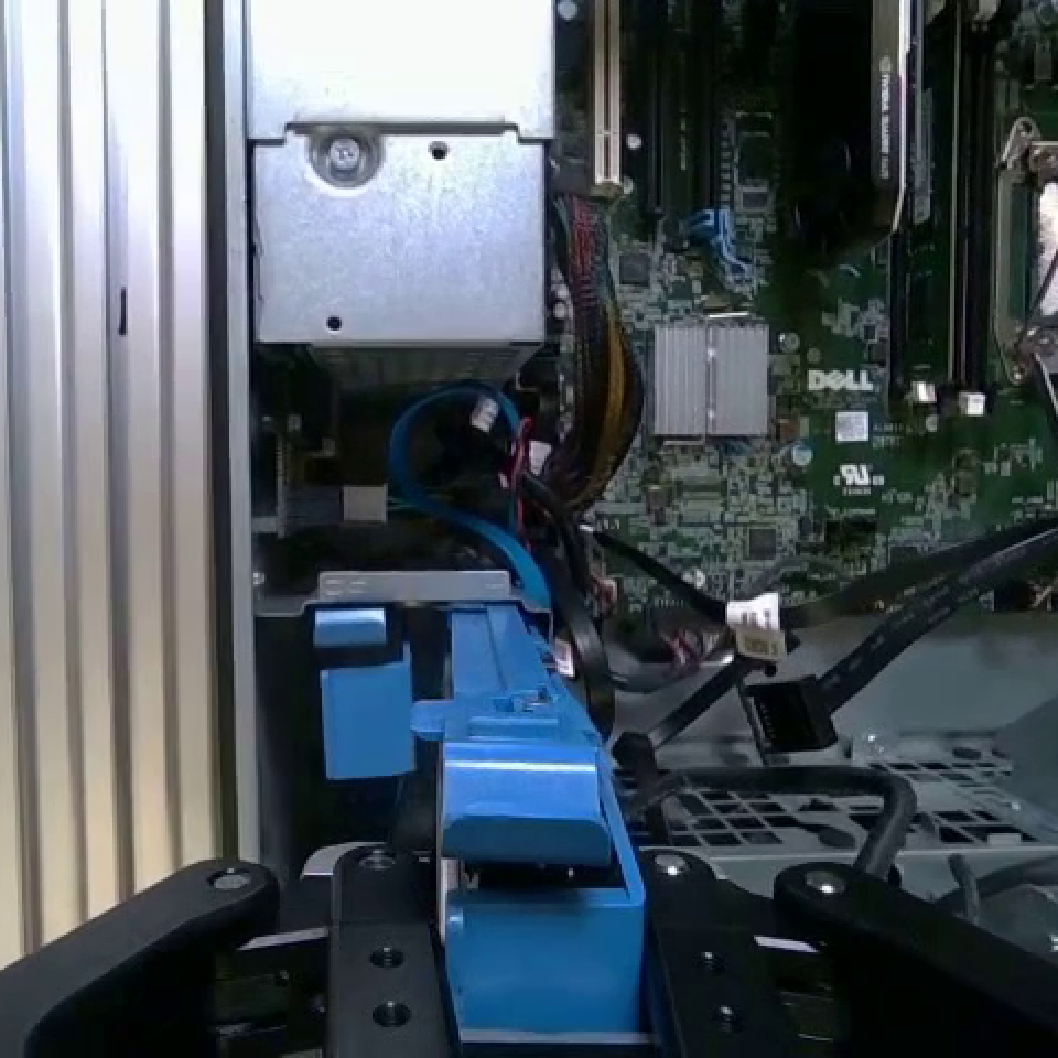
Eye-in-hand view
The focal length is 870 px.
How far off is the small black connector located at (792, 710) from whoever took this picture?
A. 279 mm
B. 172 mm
B. 172 mm
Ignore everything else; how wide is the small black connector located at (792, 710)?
14 mm
